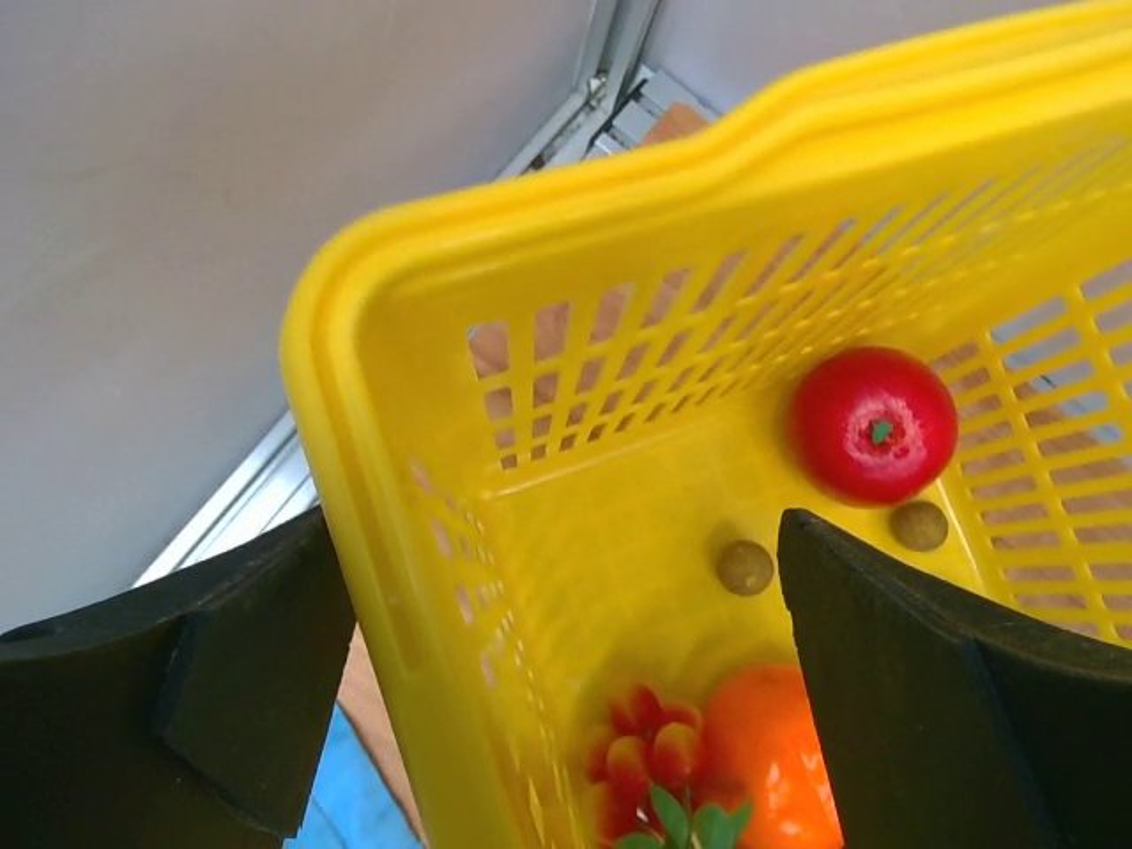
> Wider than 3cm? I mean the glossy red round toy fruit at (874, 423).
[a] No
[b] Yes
b
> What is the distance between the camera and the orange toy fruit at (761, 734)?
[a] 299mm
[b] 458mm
a
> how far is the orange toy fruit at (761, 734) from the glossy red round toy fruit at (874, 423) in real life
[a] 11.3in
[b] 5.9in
b
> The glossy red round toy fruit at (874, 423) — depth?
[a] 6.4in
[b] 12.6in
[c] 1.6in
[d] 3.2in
b
